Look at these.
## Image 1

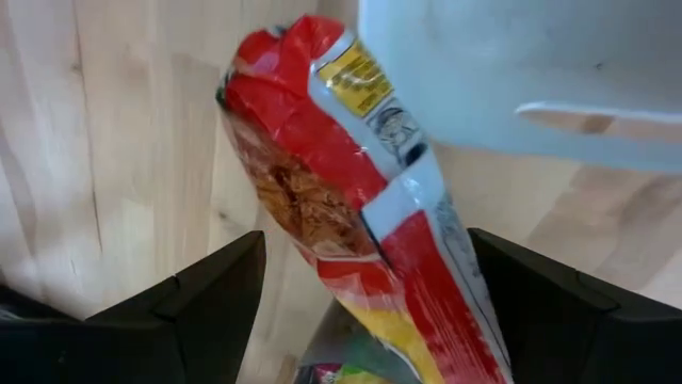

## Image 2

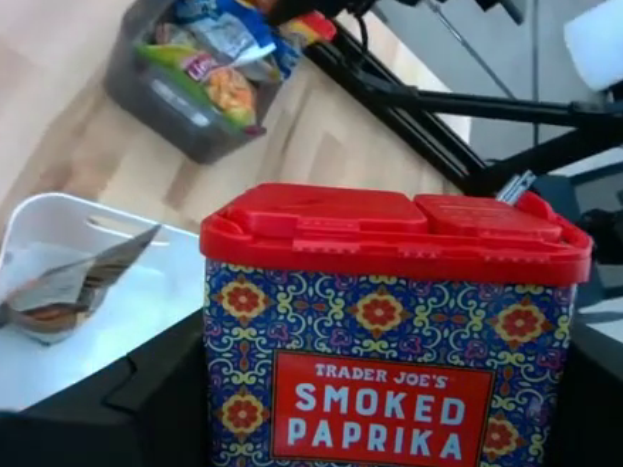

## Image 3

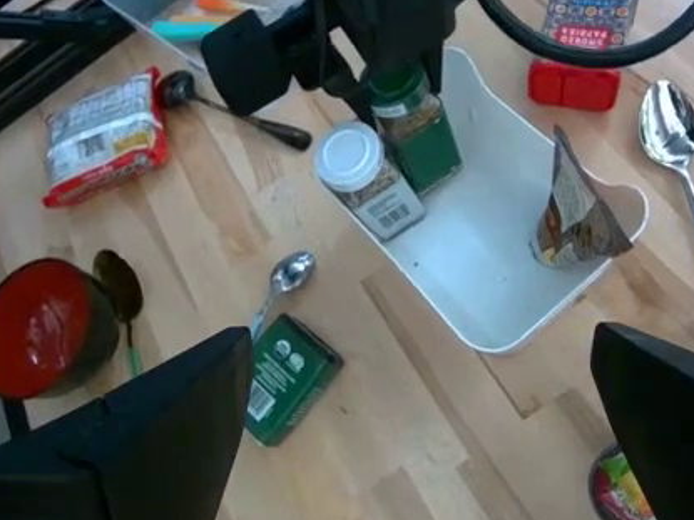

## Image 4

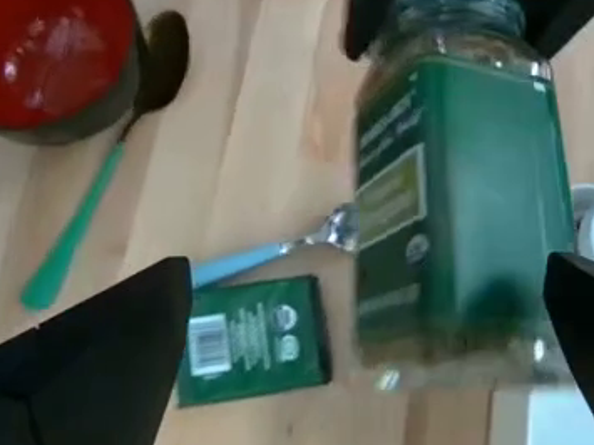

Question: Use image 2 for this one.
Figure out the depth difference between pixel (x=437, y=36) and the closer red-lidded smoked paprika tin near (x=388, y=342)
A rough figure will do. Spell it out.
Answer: Two thousand five hundred fifty-four millimetres

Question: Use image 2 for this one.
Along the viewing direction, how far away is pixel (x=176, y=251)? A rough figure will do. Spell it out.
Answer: Three hundred forty-six millimetres

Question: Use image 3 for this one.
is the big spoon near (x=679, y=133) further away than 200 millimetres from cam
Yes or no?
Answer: Yes

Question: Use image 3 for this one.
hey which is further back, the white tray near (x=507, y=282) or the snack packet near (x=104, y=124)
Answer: The snack packet

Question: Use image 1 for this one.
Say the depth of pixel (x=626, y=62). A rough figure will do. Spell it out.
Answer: One hundred twenty-seven millimetres

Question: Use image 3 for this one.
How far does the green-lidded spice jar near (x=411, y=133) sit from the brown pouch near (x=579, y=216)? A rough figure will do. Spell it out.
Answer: One hundred twenty-two millimetres

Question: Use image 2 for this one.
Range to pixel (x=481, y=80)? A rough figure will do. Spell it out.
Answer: Two thousand eight hundred fifteen millimetres

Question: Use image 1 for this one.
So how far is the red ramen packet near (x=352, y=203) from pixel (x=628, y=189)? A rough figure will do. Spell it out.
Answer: One hundred forty-eight millimetres

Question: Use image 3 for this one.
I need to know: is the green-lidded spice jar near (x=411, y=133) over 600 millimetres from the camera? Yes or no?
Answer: No

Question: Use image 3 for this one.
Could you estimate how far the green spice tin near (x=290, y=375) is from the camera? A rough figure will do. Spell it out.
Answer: Four hundred millimetres

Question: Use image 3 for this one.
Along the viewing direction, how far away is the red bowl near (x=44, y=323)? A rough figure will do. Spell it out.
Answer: Four hundred eighty millimetres

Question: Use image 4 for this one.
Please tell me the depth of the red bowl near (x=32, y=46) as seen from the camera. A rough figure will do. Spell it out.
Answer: Three hundred thirty-five millimetres

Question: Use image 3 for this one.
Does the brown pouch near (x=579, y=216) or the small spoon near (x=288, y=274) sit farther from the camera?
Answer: The small spoon

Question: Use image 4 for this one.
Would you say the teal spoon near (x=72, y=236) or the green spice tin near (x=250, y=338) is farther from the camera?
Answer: The teal spoon

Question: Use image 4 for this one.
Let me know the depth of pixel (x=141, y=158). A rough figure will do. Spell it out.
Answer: Three hundred fifty-one millimetres

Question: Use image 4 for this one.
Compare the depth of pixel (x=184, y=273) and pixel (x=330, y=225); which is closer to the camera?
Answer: Pixel (x=184, y=273)

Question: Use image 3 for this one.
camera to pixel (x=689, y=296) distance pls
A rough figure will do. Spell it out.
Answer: Three hundred fifty-two millimetres

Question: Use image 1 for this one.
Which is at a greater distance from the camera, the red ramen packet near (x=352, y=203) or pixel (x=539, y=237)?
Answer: Pixel (x=539, y=237)

